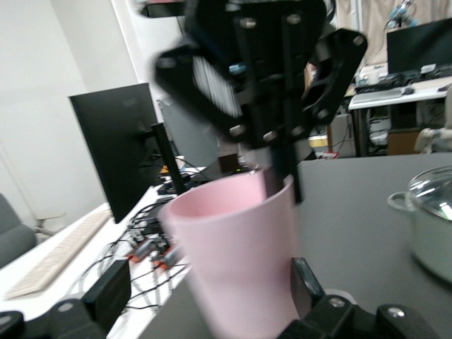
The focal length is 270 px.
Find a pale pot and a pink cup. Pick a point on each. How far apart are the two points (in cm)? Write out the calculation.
Pale pot: pixel (429, 226), depth ≈ 46.1 cm
Pink cup: pixel (233, 261), depth ≈ 14.8 cm
Gap in the image plane ≈ 34.3 cm
Depth gap = 46.1 - 14.8 = 31.3 cm
Total distance = √(gap in the image plane² + depth gap²) = √(34.3² + 31.3²) = 46.4 cm
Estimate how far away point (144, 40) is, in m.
2.035
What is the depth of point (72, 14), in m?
2.130
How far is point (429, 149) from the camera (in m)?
1.703
